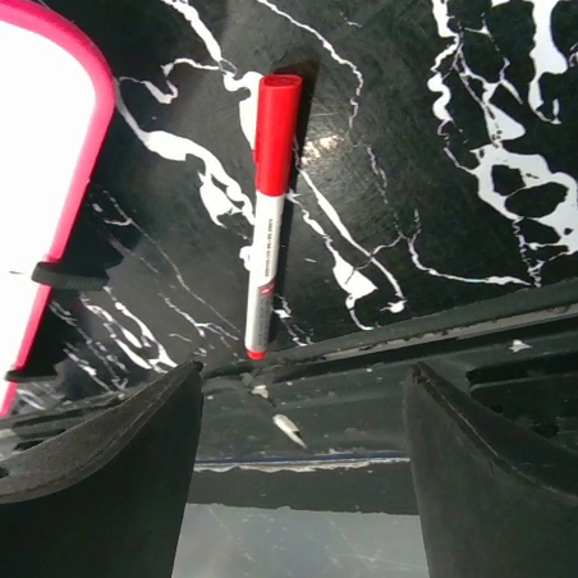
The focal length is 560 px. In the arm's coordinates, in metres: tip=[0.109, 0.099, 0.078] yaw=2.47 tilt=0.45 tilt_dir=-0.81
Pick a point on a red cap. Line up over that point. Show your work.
Red cap: pixel (278, 90)
Where the gripper would land: (369, 221)
Offset right in the picture ≈ -0.028 m
Offset up in the picture ≈ 0.047 m
Picture right, in the arm's axes = (cos(yaw), sin(yaw)) = (cos(2.47), sin(2.47)) = (-0.783, 0.622)
Picture up, in the arm's axes = (-sin(yaw), cos(yaw)) = (-0.622, -0.783)
Move = offset right * picture right + offset up * picture up = -0.028 * (-0.783, 0.622) + 0.047 * (-0.622, -0.783) = (-0.007, -0.054) m
New position = tip + move = (0.109, 0.099) + (-0.007, -0.054) = (0.102, 0.045) m
Distance to move = sqrt((-0.007)^2 + (-0.054)^2) = 0.054 m
Lined up already (within 0.02 m)? 0.054 >= 0.02, so no
